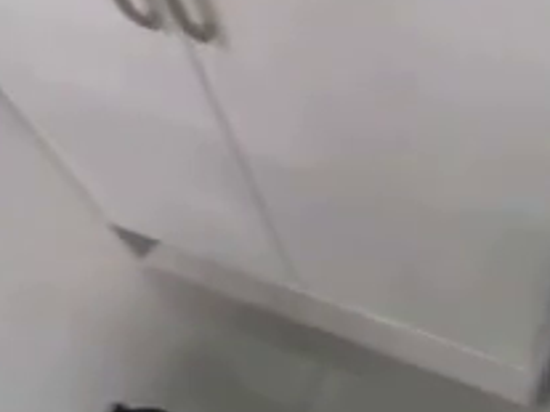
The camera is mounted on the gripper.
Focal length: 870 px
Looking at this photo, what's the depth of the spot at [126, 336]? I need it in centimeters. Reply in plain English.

From where the picture was taken, the spot at [126, 336] is about 101.4 cm away.

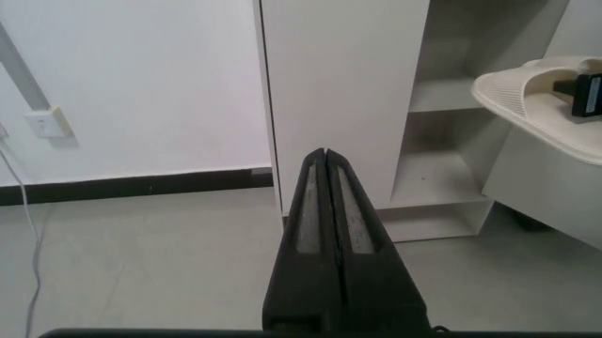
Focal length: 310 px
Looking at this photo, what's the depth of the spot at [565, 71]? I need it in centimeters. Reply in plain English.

From where the picture was taken, the spot at [565, 71] is about 30.1 cm away.

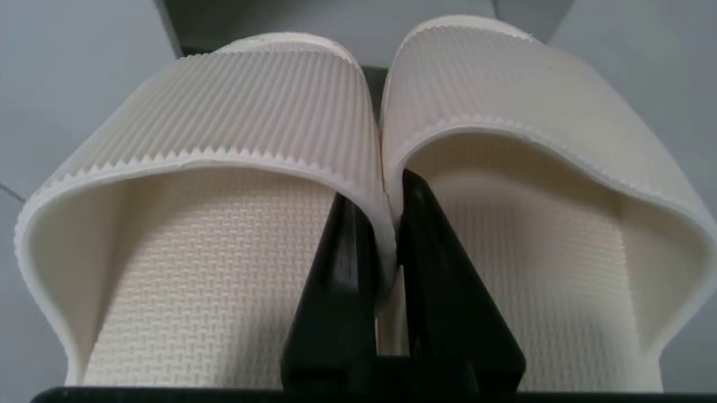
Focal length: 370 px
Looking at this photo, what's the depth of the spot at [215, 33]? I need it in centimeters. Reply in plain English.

From where the picture was taken, the spot at [215, 33] is about 35.8 cm away.

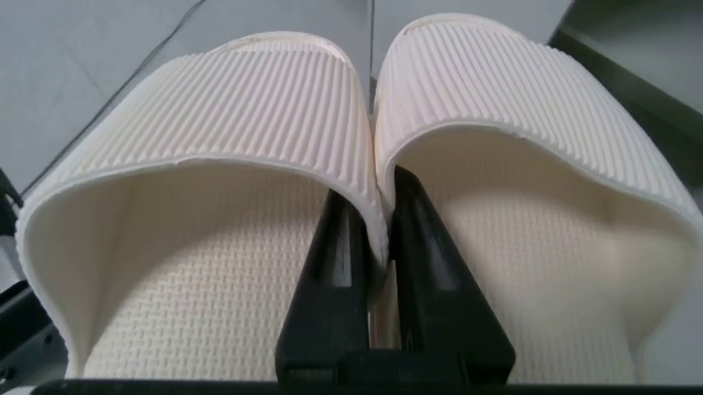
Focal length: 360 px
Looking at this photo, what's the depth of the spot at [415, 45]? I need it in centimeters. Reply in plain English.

From where the picture was taken, the spot at [415, 45] is about 15.3 cm away.

